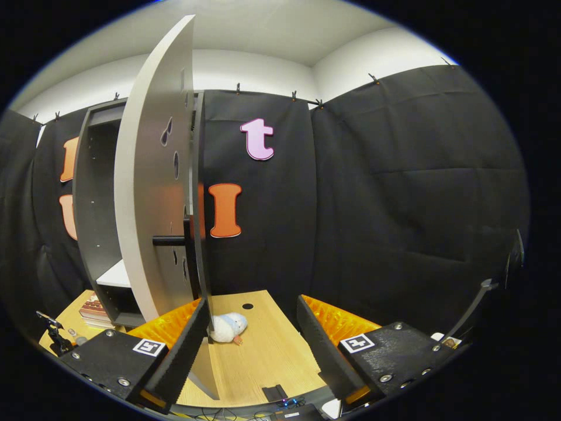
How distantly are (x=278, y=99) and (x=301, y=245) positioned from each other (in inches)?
41.59

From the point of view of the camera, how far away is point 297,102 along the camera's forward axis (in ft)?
3.534

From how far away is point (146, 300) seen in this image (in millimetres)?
93

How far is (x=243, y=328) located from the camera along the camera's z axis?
1.865 ft

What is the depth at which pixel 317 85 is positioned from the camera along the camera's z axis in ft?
4.522

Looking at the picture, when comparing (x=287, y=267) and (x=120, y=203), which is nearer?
(x=120, y=203)

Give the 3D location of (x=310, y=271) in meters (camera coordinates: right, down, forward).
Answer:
(0.196, 0.428, 1.121)

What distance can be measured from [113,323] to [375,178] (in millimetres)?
1260

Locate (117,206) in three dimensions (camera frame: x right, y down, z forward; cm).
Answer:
(-9.7, -0.3, 8.2)

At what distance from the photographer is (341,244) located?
0.969 m

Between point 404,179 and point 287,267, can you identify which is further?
point 287,267

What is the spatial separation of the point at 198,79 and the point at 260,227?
120.7cm

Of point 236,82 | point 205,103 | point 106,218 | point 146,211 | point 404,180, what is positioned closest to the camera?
point 146,211

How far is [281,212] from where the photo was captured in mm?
1040

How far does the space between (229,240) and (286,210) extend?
0.360 m

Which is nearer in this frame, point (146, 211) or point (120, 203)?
point (120, 203)

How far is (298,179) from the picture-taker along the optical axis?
1069 millimetres

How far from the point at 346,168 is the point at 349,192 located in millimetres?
147

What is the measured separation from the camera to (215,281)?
3.052ft

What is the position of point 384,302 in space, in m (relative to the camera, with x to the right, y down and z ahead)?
(0.508, 0.471, 0.683)

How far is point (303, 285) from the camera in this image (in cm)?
111.2

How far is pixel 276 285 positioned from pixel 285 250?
252 mm

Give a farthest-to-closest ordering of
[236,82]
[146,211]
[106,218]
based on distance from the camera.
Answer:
[236,82] → [106,218] → [146,211]
